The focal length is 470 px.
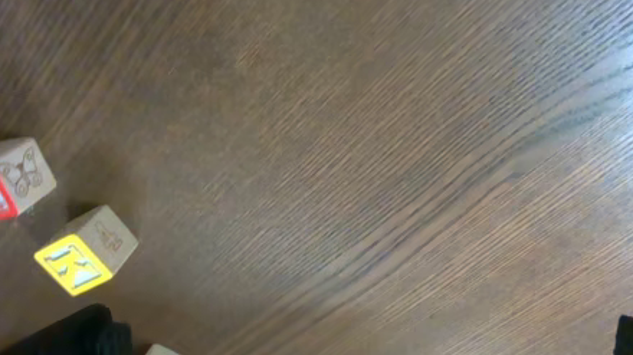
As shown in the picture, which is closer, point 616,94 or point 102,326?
point 102,326

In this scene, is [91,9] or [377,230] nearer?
[91,9]

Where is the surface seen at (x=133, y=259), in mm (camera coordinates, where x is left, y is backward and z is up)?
(106, -281, -48)

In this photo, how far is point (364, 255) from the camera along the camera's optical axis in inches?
10.32

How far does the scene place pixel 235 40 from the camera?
215 mm

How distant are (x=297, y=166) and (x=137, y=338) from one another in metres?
0.17

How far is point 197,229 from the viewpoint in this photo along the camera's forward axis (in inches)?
10.48

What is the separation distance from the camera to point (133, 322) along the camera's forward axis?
305 millimetres

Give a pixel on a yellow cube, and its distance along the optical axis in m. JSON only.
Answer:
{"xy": [81, 256], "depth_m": 0.243}

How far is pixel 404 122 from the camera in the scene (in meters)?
0.22

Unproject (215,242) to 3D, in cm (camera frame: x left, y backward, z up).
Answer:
(5.6, -26.9, -3.6)

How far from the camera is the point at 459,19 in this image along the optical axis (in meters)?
0.20

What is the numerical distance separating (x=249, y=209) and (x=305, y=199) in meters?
0.03

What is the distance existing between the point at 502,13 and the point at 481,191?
0.291 feet

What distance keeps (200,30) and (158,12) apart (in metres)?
0.02

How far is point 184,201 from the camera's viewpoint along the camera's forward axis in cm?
25.9

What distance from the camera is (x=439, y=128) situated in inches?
8.79

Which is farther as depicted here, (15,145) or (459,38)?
(15,145)
